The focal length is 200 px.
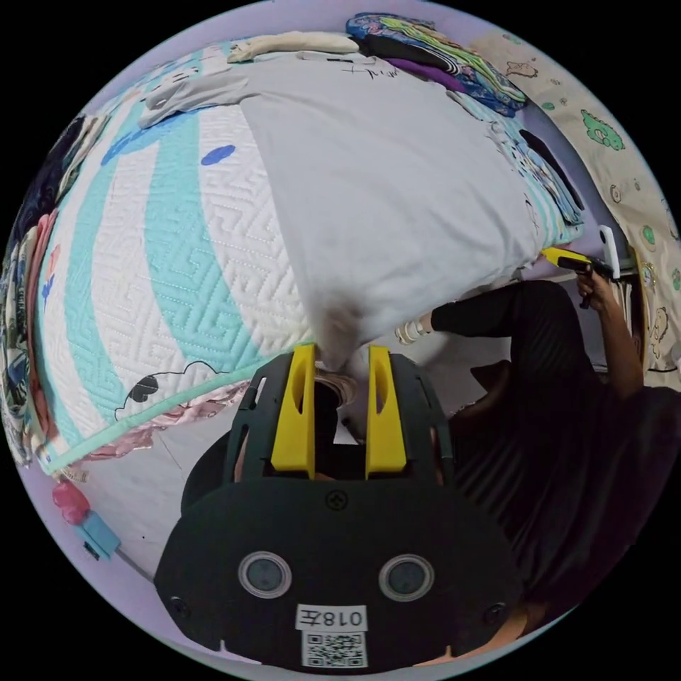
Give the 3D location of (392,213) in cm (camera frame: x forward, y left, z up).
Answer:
(21.0, -6.1, 16.4)

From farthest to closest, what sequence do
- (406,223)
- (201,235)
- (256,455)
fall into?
(406,223), (201,235), (256,455)

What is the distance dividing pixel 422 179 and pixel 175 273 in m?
0.342

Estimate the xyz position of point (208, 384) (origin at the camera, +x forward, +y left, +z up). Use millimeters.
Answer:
(211, 166, -46)

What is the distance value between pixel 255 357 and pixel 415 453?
204mm

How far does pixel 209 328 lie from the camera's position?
184 mm

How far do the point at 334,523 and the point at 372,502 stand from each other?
0.012m

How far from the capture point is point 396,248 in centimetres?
21.5

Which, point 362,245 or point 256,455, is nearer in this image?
point 256,455

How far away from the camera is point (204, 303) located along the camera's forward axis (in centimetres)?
17.5

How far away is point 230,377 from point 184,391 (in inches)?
2.65

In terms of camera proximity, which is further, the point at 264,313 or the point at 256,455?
the point at 264,313

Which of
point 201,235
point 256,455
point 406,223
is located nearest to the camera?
point 256,455

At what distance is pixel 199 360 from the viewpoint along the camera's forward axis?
0.624 ft

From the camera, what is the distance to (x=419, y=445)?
0.067 metres

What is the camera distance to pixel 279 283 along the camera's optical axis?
0.198 m

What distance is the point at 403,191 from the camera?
0.212 meters

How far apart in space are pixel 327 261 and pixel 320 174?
120 millimetres

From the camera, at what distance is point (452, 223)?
0.234m

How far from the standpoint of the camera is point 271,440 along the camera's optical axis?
0.069 m

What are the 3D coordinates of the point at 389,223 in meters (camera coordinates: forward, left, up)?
(0.208, -0.055, 0.147)

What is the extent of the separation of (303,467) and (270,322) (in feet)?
0.576

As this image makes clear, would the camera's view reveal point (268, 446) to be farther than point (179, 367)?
No
